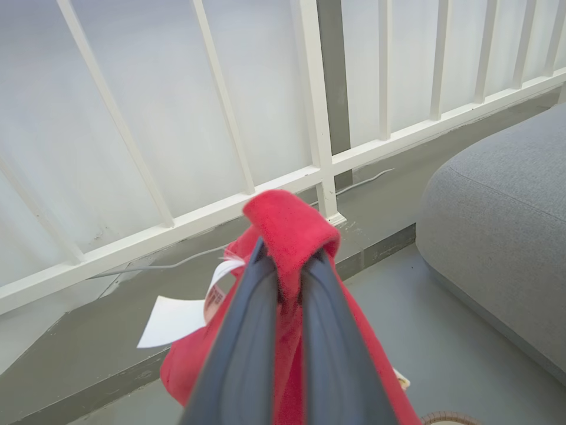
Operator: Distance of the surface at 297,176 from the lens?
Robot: 28.1 inches
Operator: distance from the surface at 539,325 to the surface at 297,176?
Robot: 20.7 inches
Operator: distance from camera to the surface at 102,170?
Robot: 29.3 inches
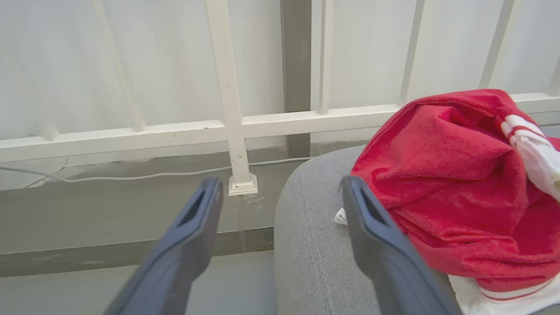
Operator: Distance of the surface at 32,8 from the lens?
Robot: 28.1 inches
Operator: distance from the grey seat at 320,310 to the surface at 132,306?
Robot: 8.8 inches
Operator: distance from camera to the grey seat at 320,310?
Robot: 9.8 inches
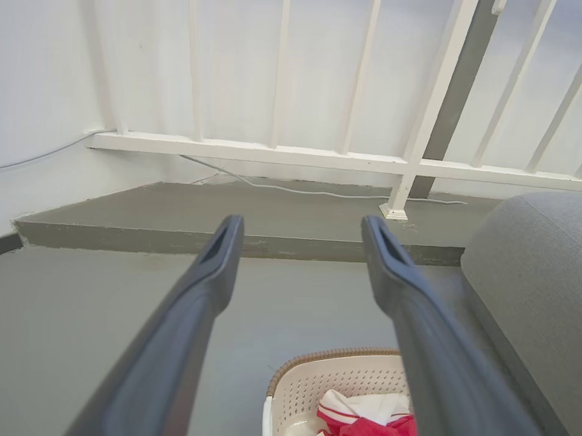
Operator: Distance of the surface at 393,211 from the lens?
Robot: 35.9 inches
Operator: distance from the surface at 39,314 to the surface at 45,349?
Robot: 3.7 inches
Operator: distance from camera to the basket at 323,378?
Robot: 18.5 inches
